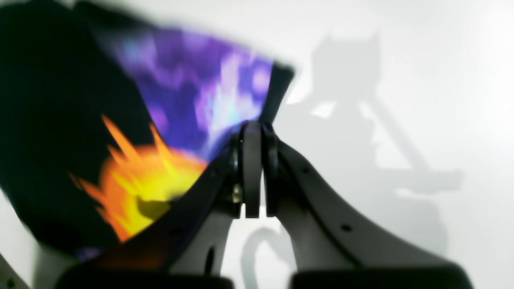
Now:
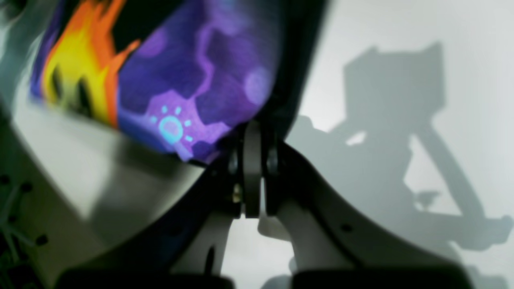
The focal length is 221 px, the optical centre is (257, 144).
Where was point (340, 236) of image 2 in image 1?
on the gripper
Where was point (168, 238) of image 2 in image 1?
on the gripper
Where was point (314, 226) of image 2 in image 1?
on the gripper
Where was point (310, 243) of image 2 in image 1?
on the gripper
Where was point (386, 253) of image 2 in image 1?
on the gripper
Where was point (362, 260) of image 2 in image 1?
on the gripper
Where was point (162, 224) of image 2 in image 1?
on the gripper
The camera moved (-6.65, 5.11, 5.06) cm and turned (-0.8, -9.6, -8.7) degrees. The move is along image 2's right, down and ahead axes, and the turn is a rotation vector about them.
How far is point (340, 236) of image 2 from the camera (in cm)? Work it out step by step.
In image 1: it moves with the camera, so can't triangulate
Estimated depth ≈ 5.4 cm
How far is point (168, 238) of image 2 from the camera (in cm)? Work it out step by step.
In image 1: it moves with the camera, so can't triangulate
Estimated depth ≈ 5.5 cm
